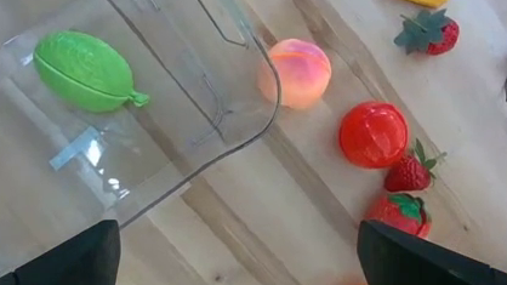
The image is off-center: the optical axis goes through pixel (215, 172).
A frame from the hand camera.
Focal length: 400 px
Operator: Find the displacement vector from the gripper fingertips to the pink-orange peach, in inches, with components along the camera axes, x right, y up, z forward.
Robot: [2.2, 3.8, 7.1]
